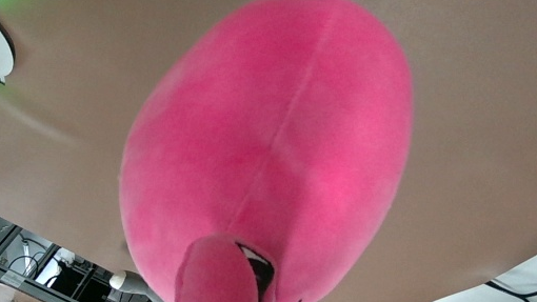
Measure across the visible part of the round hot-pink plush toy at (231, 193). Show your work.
Real size ~ 13.2 cm
Edges: (133, 126), (346, 271)
Apparent size = sqrt((346 - 133)**2 + (271 - 126)**2) = 258 px
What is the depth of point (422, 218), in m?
0.710
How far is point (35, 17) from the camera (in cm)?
64.9
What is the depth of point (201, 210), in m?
0.178
